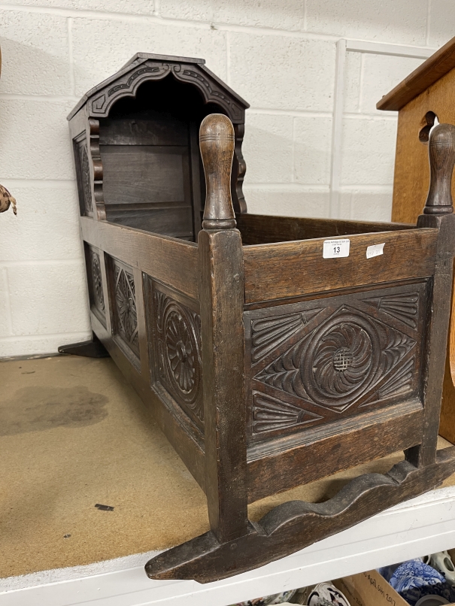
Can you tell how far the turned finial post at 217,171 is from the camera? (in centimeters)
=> 101.0cm
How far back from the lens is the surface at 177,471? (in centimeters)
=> 143.7cm
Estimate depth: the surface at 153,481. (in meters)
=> 1.401m
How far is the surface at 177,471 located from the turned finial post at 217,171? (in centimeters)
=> 70.5cm
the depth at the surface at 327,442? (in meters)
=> 1.208m
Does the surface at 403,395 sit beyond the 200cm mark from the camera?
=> No
